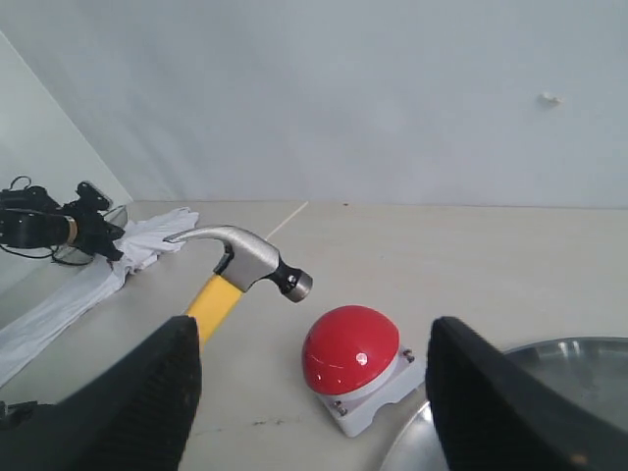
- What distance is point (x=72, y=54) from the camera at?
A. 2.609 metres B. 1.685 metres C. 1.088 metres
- C
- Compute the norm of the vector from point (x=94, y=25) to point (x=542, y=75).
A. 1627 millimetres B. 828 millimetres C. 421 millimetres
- B
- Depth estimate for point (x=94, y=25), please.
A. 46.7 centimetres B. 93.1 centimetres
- B
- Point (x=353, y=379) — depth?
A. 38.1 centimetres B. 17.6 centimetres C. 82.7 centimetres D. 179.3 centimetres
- A
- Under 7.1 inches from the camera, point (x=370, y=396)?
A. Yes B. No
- B
